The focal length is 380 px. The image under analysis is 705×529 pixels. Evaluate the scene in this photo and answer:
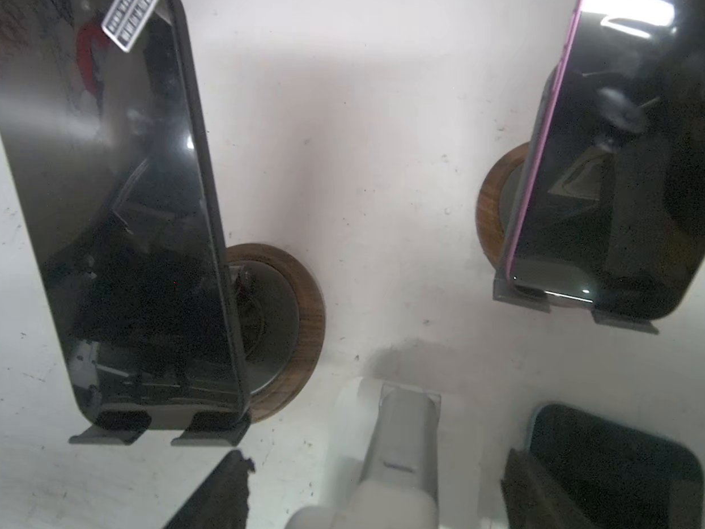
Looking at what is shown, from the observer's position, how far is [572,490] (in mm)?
162

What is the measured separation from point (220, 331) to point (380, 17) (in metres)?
0.243

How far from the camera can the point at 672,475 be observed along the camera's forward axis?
15.5cm

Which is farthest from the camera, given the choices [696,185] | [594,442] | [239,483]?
[594,442]

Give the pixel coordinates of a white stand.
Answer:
(404, 448)

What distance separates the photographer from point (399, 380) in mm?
199

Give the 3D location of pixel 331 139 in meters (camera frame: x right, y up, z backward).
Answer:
(-0.013, 0.077, -0.250)

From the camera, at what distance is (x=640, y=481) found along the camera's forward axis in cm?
15.8

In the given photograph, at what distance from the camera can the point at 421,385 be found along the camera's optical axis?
0.196 m

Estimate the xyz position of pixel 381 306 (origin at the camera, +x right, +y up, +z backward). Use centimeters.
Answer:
(1.7, -2.1, -21.2)

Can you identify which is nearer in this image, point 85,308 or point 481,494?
point 85,308

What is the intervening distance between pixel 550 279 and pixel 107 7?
18.3 cm

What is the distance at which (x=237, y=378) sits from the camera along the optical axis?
14.4 cm

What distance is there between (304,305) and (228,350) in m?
0.073

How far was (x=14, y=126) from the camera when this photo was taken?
0.135 m

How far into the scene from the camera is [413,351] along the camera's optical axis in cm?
20.1

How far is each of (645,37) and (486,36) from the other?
157 millimetres

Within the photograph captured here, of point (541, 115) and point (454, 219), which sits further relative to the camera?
point (454, 219)
